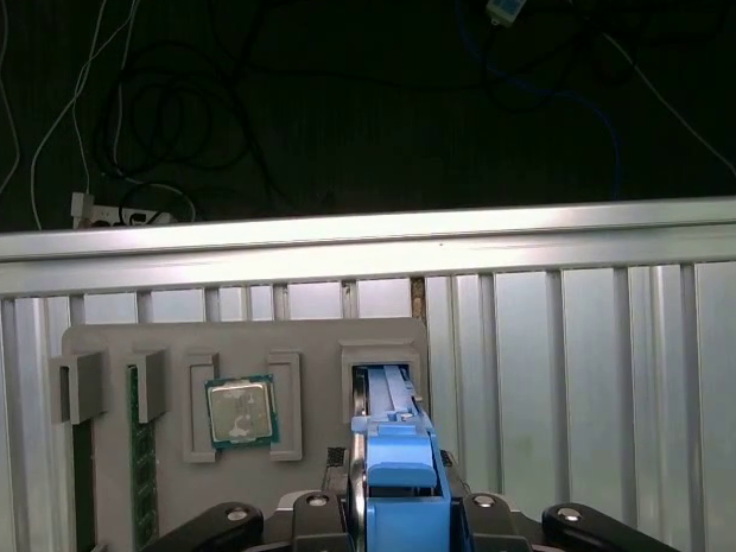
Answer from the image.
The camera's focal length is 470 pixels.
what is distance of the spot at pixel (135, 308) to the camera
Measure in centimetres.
27.2
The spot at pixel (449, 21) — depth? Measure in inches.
44.0
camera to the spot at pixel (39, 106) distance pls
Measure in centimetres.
111.4
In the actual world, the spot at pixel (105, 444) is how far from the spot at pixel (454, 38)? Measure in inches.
44.7
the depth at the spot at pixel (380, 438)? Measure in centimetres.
13.0
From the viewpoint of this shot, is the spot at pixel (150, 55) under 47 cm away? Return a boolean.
false
